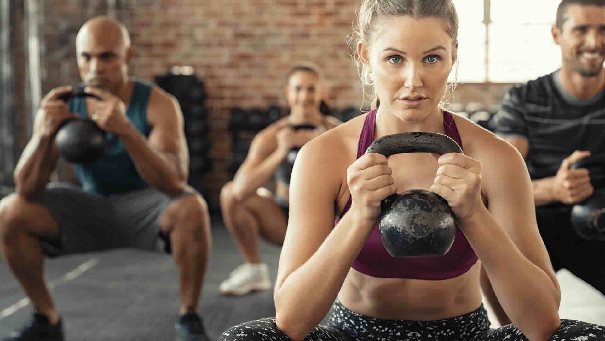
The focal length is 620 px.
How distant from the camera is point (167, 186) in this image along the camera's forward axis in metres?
2.60

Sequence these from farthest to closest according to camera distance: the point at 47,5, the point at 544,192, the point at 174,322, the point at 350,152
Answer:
the point at 47,5
the point at 174,322
the point at 544,192
the point at 350,152

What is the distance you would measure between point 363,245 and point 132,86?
1905mm

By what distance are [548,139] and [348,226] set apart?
1.37m

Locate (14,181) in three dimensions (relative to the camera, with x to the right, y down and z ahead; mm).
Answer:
(-2074, 80, 4453)

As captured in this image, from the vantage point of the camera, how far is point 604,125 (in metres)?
2.19

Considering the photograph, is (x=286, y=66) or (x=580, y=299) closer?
(x=580, y=299)

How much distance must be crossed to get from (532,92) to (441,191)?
1390 mm

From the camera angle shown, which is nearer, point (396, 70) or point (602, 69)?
point (396, 70)

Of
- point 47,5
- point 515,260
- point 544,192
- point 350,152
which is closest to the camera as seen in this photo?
point 515,260

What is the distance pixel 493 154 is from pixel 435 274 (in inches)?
11.3

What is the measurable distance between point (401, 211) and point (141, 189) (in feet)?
6.51

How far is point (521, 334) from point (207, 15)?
561 centimetres

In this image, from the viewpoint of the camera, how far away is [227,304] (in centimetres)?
307

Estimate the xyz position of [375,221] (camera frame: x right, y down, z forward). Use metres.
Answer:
(0.13, 0.09, 1.14)

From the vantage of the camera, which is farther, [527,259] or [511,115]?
[511,115]

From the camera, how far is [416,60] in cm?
120

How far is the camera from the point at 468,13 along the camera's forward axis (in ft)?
20.5

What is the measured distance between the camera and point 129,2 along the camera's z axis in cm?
630

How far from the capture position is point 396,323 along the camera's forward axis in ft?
4.53

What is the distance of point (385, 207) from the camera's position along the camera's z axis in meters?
1.09

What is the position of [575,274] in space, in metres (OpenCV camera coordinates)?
(0.96, 0.37, 2.19)

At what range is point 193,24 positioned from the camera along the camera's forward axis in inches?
249
